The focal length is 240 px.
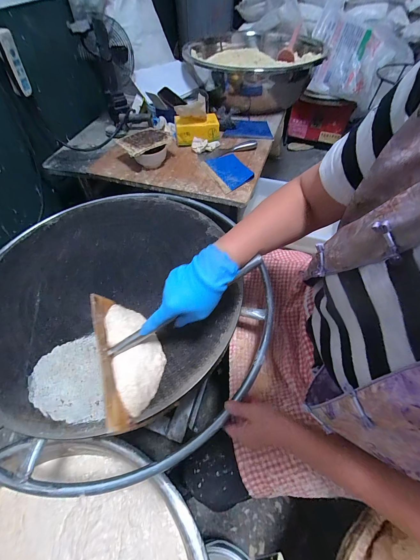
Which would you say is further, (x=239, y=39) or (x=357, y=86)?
(x=357, y=86)

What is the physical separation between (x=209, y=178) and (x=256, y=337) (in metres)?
0.517

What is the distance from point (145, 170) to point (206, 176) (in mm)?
212

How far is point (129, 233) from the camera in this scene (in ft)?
2.065

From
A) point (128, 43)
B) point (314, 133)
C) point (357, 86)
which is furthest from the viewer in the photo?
point (314, 133)

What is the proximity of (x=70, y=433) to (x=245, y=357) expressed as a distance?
0.354 meters

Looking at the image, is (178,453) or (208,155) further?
(208,155)

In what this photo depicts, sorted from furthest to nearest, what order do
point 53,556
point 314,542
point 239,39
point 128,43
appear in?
point 239,39 > point 128,43 > point 314,542 > point 53,556

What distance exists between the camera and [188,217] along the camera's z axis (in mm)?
661

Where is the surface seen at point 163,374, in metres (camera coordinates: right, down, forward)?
(-0.080, 0.163, 0.424)

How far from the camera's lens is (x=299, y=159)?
1.960m

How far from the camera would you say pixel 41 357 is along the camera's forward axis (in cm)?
44.6

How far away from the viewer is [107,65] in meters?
1.042

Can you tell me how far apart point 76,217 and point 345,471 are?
0.755 meters

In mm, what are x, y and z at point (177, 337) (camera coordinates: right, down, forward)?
(-60, 107, 459)

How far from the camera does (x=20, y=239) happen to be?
0.644 metres

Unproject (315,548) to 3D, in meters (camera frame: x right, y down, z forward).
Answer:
(0.296, 0.757, 0.690)

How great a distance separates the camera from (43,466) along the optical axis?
21.39 inches

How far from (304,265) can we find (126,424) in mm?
502

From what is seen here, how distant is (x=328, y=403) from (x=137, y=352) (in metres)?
0.295

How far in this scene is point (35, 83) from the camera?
2.994 ft

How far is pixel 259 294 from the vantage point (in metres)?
0.642

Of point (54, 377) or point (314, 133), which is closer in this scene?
point (54, 377)
